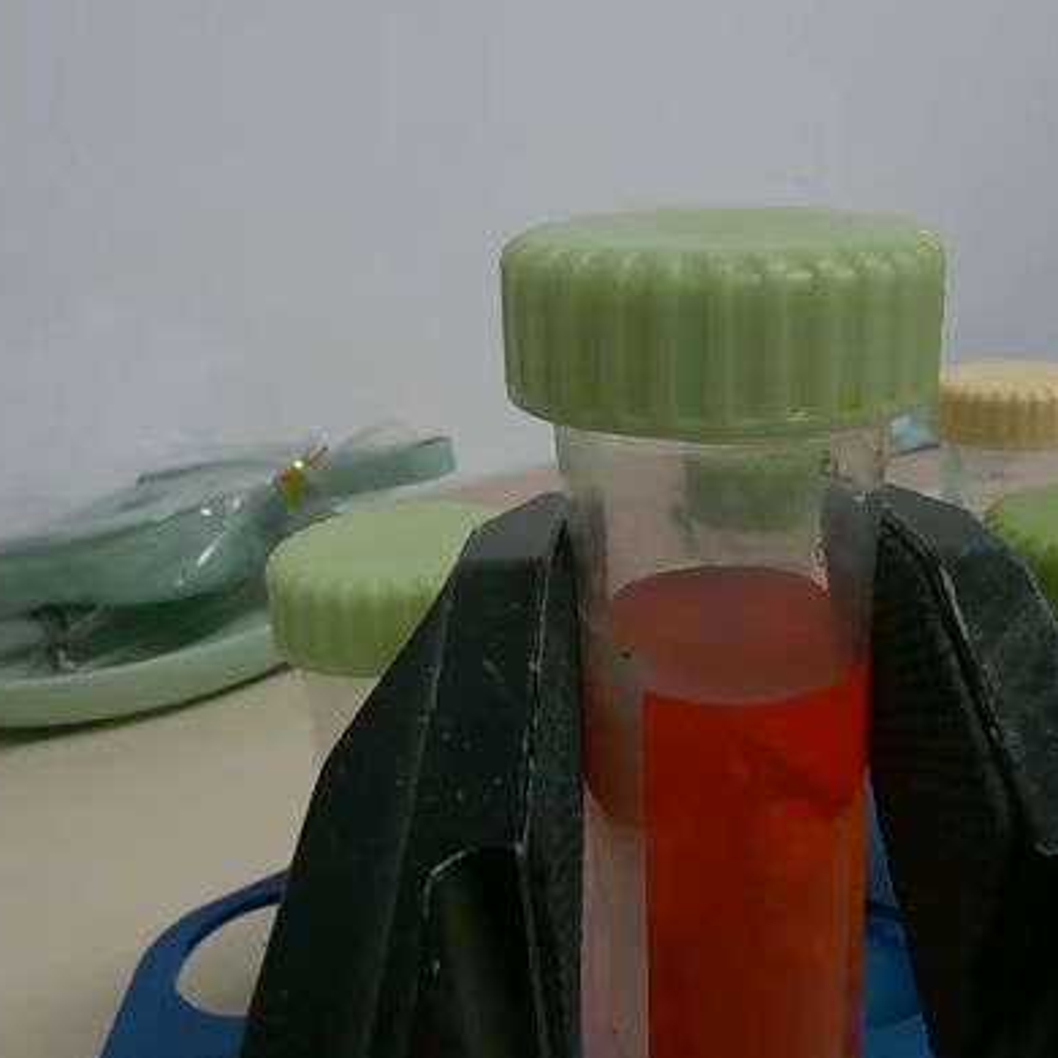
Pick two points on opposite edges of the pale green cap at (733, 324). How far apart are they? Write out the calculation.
Real span ≈ 3.0 cm
Opposite edges: (505, 324), (939, 324)
Span in the image = 939 - 505 = 434 px
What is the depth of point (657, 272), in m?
0.067
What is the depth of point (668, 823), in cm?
8.4
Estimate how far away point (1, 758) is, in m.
0.335
